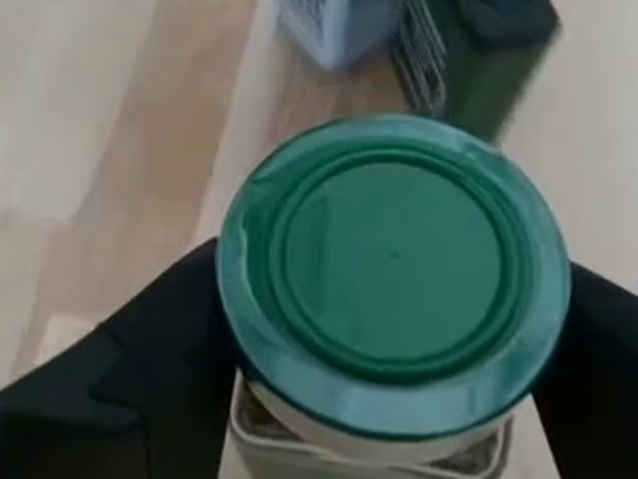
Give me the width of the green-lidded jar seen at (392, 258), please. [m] 0.04 metres
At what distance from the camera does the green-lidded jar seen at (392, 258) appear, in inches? 3 inches, roughly.
